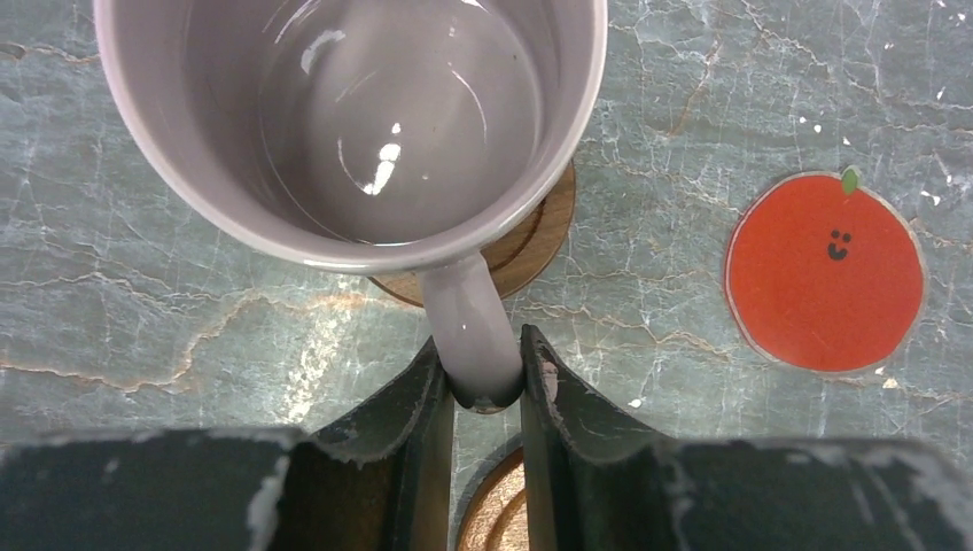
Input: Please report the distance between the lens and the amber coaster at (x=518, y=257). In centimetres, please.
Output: Looks like 18.5 centimetres.
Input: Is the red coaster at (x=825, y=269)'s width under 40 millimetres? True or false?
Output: False.
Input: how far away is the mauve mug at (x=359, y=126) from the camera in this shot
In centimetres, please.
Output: 15.8 centimetres or so.
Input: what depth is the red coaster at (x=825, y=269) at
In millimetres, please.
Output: Somewhere near 200 millimetres.
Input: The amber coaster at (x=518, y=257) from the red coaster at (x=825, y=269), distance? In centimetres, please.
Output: About 12.7 centimetres.
